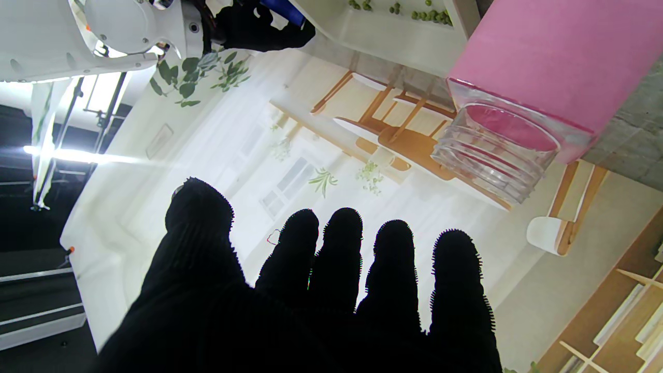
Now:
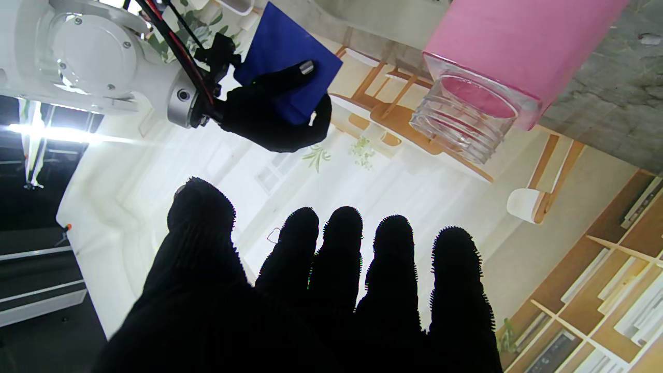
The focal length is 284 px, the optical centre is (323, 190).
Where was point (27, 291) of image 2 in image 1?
[28, 314]
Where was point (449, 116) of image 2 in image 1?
[479, 150]
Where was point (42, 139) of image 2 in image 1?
[52, 160]
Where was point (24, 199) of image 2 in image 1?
[29, 219]
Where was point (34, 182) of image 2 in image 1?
[41, 204]
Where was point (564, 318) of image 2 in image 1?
[599, 363]
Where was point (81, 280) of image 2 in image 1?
[80, 303]
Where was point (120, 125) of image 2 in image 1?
[129, 145]
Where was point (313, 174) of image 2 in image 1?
[320, 199]
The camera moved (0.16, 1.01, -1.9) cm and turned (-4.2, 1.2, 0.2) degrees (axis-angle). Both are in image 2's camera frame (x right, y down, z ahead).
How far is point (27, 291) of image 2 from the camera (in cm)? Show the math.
Match in image 1: (28, 314)
Lens distortion: too large to triangulate
Depth: about 223.4 cm
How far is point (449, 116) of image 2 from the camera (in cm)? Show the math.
Match in image 1: (479, 150)
Lens distortion: small
Corrected for the turn = (479, 150) rotated by (4.2, -1.2, -0.2) degrees = (473, 129)
Disparity in x = 473 - 449 = 24 px
Pixels from centre = 473 - 323 = 150 px
Depth = (focal length * move right - pixels from centre * move ahead) / disparity = (284 * 0.16 - 150 * (-1.9)) / 24 = (45.44 - (-285)) / 24 = 330.44 / 24 = 13.8 cm
